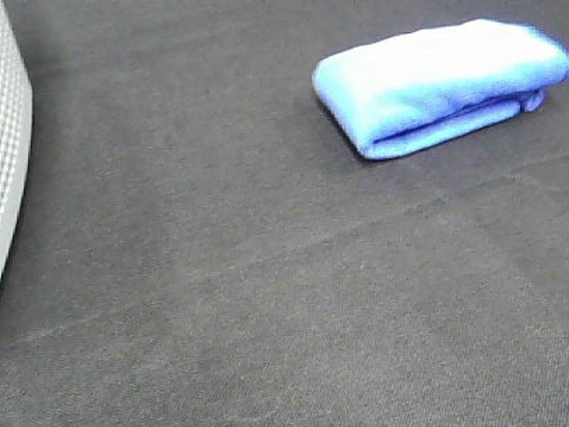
**how wide would u say the folded towel located at (443,81) is
Report lengths in inches. Number only.**
3.6

